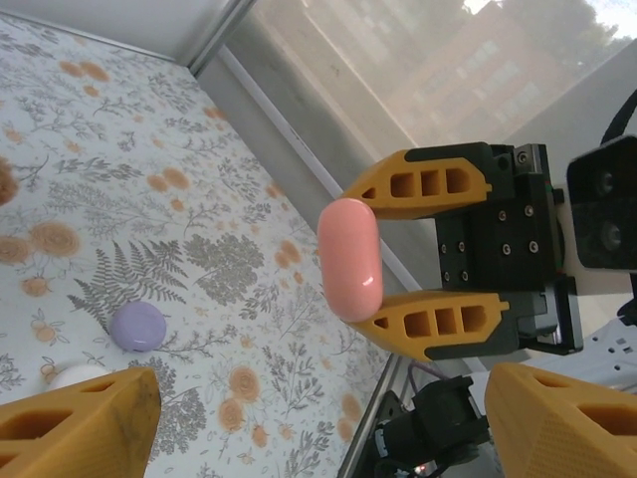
How long is the salmon-pink earbud in reality, in millimetres? Answer in JSON. Answer: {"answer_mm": 43}
How far should the jaws open to grab the salmon-pink earbud, in millimetres? Answer in JSON. Answer: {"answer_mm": 21}
